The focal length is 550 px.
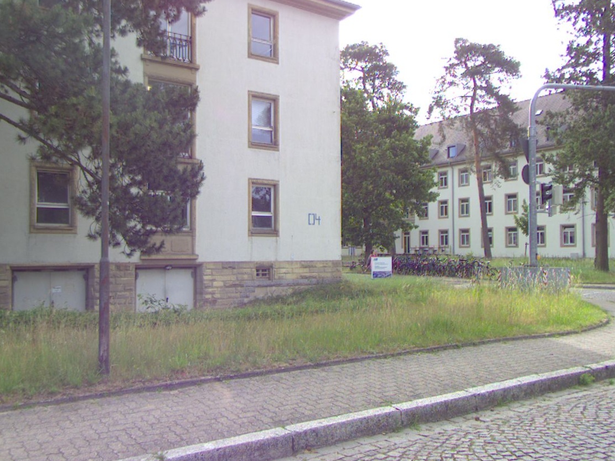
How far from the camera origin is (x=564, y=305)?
1211 centimetres

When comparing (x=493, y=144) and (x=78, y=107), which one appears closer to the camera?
(x=78, y=107)

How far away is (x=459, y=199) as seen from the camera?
68423 millimetres

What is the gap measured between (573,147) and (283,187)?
17.7 metres

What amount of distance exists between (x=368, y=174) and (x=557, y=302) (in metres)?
30.1

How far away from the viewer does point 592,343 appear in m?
8.77

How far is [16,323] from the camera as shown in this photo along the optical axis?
8168mm

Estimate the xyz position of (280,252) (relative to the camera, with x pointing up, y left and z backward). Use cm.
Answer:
(-90, 116, -2293)

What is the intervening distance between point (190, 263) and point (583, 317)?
13.5m

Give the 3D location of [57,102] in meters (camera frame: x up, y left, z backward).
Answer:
(2.19, 4.42, -9.15)

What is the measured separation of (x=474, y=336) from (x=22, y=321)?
22.2ft

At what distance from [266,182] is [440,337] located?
15.1 meters

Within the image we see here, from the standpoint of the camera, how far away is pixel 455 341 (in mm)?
8422

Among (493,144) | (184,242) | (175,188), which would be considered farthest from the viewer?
(493,144)

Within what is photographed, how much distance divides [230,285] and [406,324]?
13.2 metres

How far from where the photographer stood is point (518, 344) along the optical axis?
28.0 feet

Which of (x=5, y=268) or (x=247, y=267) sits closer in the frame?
(x=5, y=268)

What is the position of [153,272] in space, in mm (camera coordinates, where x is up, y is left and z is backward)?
(-1498, 5725, -19696)

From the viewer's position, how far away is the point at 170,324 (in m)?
8.42

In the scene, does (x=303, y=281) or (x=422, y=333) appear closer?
(x=422, y=333)

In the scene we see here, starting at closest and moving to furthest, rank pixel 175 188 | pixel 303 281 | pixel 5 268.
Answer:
pixel 175 188, pixel 5 268, pixel 303 281

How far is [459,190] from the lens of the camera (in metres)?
68.2

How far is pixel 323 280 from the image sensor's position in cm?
2341
